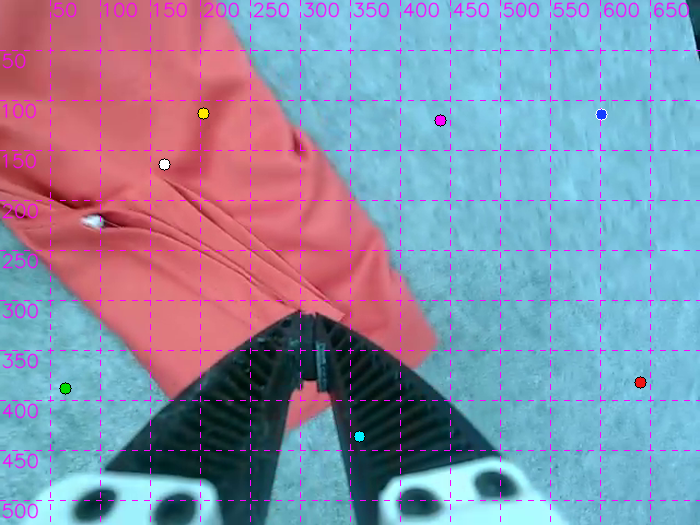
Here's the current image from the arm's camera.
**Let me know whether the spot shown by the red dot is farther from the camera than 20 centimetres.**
Yep.

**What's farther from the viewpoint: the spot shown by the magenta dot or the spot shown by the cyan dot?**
spot shown by the magenta dot

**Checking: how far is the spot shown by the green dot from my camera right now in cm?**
23.8

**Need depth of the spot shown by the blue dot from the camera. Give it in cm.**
27.8

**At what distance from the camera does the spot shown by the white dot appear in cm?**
23.4

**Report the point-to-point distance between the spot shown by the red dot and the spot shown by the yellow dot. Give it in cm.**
31.0

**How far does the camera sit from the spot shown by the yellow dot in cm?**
23.4

